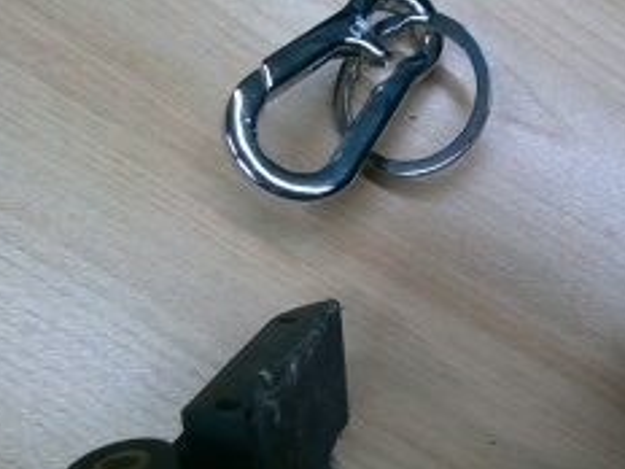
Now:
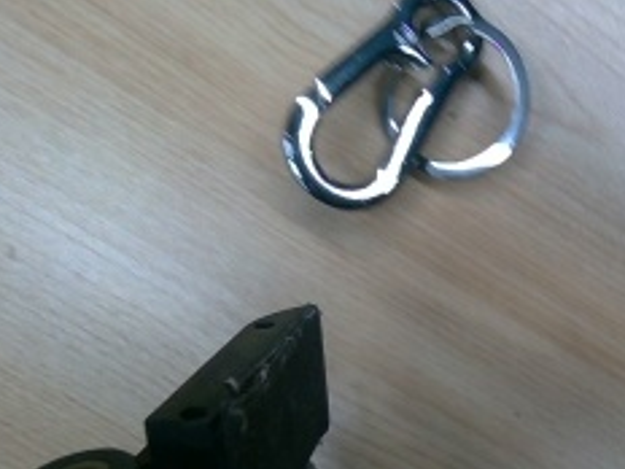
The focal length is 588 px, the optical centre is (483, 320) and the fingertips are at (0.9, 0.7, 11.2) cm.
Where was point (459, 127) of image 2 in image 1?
[417, 128]
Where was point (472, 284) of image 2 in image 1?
[436, 294]
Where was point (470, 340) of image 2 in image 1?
[435, 357]
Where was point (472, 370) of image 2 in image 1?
[438, 391]
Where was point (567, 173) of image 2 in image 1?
[534, 175]
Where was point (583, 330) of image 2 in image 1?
[561, 342]
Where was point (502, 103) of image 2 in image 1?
[462, 104]
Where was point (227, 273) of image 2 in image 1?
[161, 284]
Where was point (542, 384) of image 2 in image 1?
[518, 405]
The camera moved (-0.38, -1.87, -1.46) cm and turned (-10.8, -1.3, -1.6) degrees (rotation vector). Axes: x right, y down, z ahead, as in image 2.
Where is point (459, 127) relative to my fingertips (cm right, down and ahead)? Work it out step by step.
In image 1: (417, 128)
Lens distortion: small
With the camera's turn undone = (417, 128) rotated by (10.8, 1.3, 1.6) degrees = (433, -6)
Shift in y = -6 - 127 = -133 px
Pixels from centre = -6 - 320 = -326 px
Depth = (focal length * move down - pixels from centre * move ahead) / shift = (588 * (-1.87) - (-326) * (-1.46)) / (-133) = (-1099.56 - 475.96) / (-133) = -1575.52 / (-133) = 11.8 cm
Right of the camera = (x - centre x) * depth / focal length = (459 - 483) * 11.8 / 588 = -0.5 cm
Down from the camera = (y - centre y) * depth / focal length = (127 - 320) * 11.8 / 588 = -3.9 cm
From the fingertips = (right, down, depth) - fingertips = (-0.5, -3.9, 11.8) - (0.9, 0.7, 11.2) = (-1.4, -4.6, 0.6) cm
Between the fingers? no
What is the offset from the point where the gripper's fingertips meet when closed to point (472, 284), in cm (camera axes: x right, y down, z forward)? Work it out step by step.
In image 1: (436, 294)
Lens distortion: small
With the camera's turn undone = (436, 294) rotated by (10.8, 1.3, 1.6) degrees = (451, 180)
Shift in y = 180 - 284 = -104 px
Pixels from centre = 180 - 320 = -140 px
Depth = (focal length * move down - pixels from centre * move ahead) / shift = (588 * (-1.87) - (-140) * (-1.46)) / (-104) = (-1099.56 - 204.4) / (-104) = -1303.96 / (-104) = 12.5 cm
Right of the camera = (x - centre x) * depth / focal length = (472 - 483) * 12.5 / 588 = -0.2 cm
Down from the camera = (y - centre y) * depth / focal length = (284 - 320) * 12.5 / 588 = -0.8 cm
From the fingertips = (right, down, depth) - fingertips = (-0.2, -0.8, 12.5) - (0.9, 0.7, 11.2) = (-1.1, -1.5, 1.3) cm
Between the fingers? no
